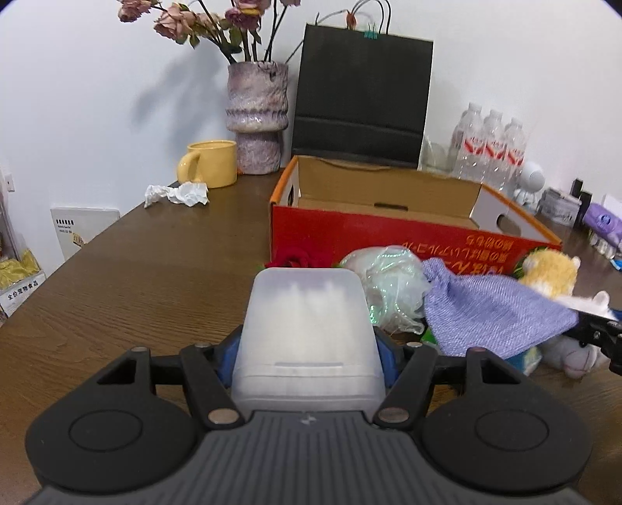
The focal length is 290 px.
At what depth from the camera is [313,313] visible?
0.12 m

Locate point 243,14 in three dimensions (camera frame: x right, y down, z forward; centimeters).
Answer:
(-10.9, -40.6, 34.3)

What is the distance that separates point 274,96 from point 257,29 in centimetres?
14.7

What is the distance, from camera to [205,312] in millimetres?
230

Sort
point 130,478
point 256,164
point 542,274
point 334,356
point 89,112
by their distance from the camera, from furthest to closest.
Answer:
point 89,112, point 256,164, point 542,274, point 334,356, point 130,478

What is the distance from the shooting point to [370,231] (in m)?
0.25

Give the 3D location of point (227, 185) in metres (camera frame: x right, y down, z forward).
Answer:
(-0.154, -0.140, 0.517)

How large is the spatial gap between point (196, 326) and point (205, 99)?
0.63 m

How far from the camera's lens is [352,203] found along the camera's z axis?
469 mm

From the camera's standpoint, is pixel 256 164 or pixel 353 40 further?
pixel 256 164

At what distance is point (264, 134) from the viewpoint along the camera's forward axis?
0.55 meters

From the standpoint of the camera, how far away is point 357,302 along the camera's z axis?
0.13 m

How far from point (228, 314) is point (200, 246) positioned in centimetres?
12.5

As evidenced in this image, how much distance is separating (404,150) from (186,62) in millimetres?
576

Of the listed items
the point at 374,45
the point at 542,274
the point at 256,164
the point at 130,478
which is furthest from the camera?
the point at 256,164

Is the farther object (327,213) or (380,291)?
(327,213)

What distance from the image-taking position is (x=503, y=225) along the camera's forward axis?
36.9cm

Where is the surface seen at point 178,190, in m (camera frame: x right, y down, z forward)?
(-0.215, -0.115, 0.434)

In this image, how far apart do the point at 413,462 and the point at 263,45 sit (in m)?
0.74

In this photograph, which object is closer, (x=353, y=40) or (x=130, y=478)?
(x=130, y=478)

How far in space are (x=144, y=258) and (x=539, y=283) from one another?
39.2 cm

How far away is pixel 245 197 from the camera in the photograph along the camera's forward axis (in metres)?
0.47

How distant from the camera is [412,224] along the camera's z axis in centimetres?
24.0
